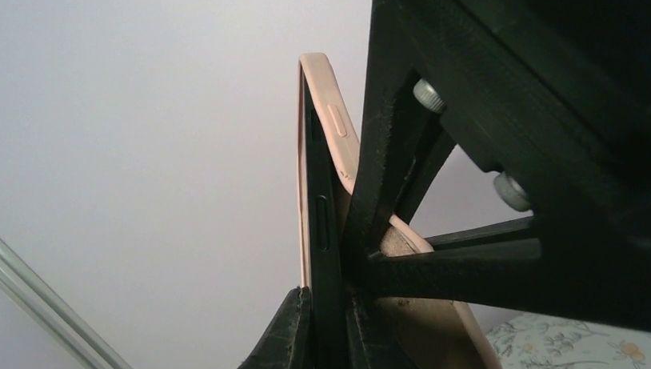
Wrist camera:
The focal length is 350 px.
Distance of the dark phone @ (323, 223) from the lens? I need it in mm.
99 mm
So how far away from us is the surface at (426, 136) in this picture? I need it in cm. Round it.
8 cm
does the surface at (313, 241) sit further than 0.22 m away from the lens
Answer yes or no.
no
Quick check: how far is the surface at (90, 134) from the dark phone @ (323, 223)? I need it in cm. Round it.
47 cm
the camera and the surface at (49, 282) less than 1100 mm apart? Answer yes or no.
yes
